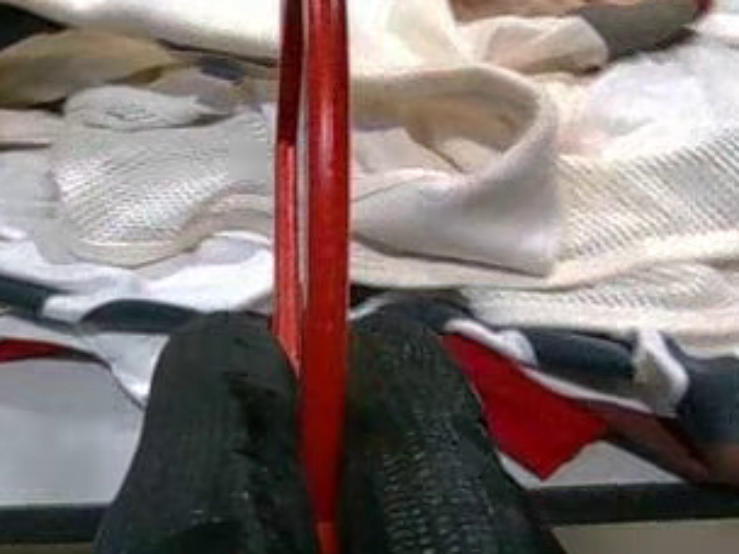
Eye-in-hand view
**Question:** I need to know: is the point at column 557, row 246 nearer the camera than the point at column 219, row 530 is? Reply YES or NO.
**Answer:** NO

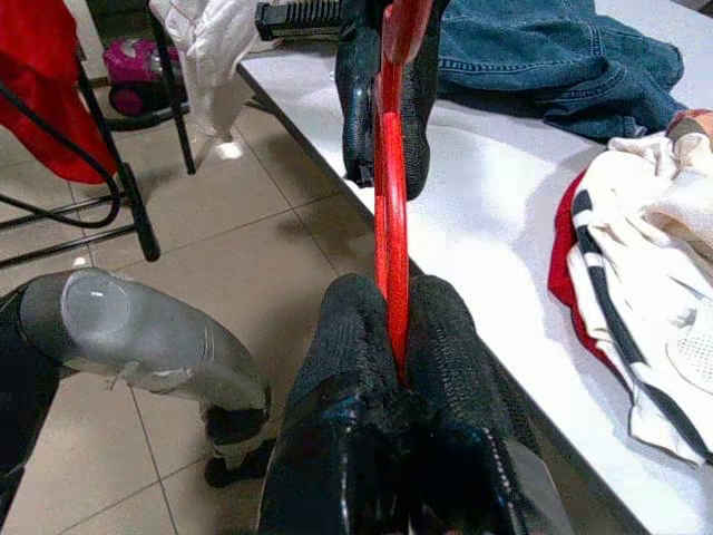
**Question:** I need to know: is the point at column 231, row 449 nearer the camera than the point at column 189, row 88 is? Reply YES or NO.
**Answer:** NO

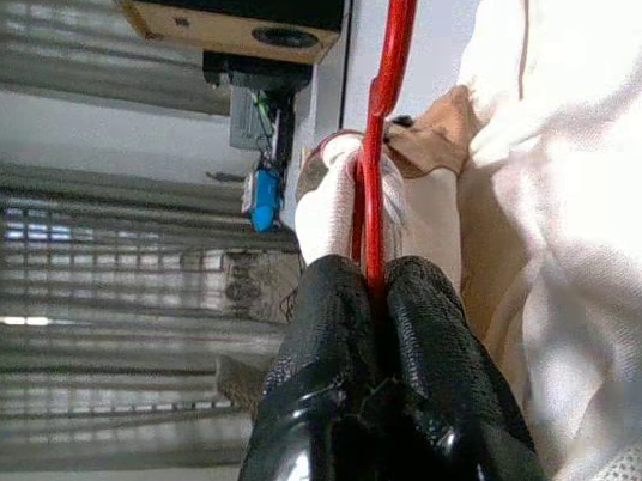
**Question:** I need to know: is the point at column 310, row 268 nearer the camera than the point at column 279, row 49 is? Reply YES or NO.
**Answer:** YES

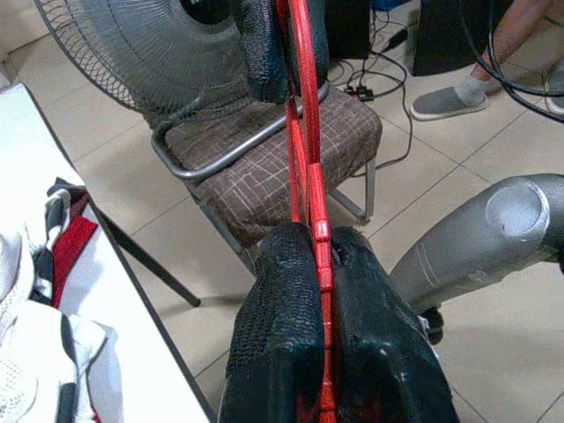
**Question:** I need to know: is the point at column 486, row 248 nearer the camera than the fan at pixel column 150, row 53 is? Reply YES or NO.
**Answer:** YES

